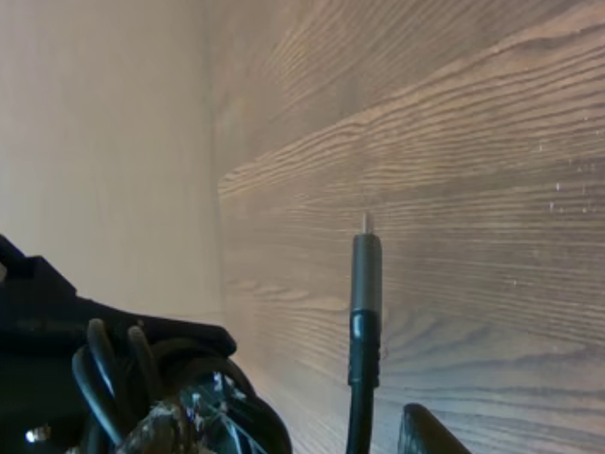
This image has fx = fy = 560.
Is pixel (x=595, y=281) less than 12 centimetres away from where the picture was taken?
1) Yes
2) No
2
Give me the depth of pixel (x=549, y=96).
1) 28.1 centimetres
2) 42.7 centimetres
1
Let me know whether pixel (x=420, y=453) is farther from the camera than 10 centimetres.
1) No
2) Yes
1
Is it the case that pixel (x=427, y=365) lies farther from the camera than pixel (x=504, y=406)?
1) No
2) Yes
2
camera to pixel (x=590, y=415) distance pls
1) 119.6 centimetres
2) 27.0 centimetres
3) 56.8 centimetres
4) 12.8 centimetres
2
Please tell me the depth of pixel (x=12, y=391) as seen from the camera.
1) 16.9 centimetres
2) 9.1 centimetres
1
